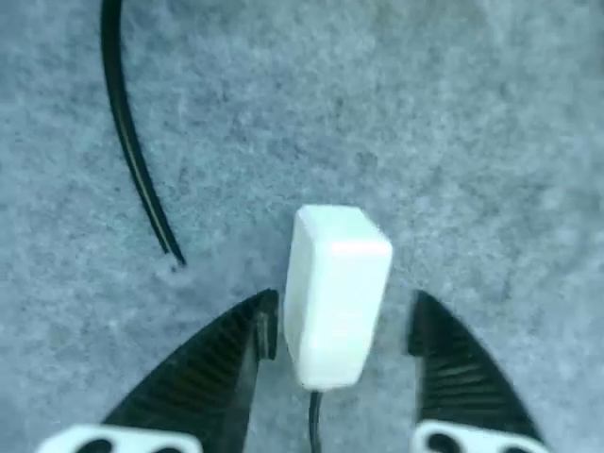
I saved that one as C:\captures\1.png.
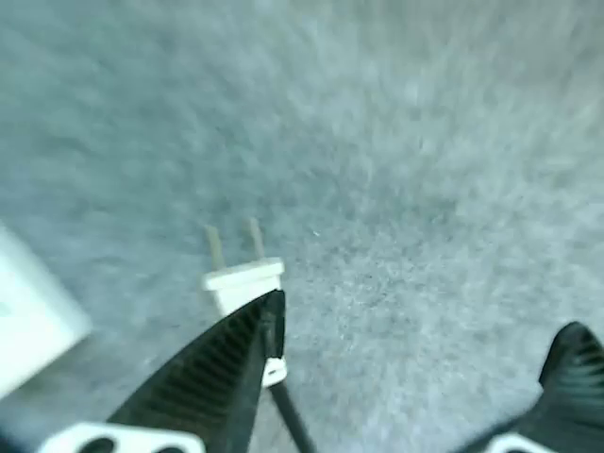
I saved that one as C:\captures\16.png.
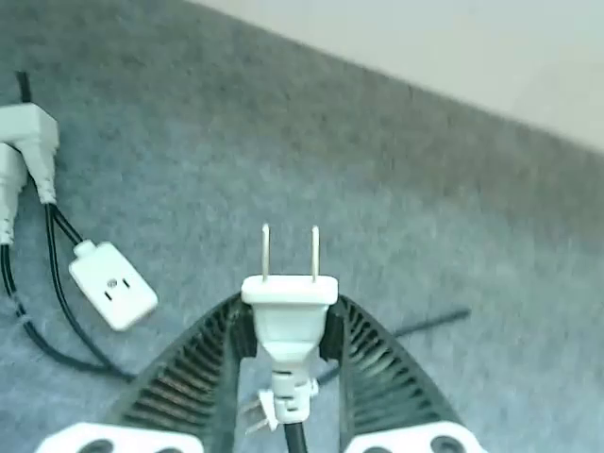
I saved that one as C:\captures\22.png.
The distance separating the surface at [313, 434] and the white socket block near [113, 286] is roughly 15.8 centimetres.
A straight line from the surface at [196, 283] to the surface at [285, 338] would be 18.0 centimetres long.
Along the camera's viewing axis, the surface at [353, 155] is 34.2 centimetres out.
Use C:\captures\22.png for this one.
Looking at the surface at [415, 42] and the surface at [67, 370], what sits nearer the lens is the surface at [67, 370].
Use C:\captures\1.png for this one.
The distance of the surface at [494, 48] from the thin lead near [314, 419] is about 14.0 centimetres.
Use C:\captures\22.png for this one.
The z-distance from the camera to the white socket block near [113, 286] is 26.2 centimetres.
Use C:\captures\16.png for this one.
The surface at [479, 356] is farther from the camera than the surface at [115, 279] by 2.1 centimetres.
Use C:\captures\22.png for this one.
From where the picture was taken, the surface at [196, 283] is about 28.5 centimetres away.
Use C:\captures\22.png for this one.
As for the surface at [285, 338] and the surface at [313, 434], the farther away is the surface at [313, 434].
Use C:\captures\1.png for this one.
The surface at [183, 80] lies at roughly 13.1 centimetres from the camera.
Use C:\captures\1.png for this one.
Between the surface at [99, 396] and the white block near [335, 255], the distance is 12.2 centimetres.
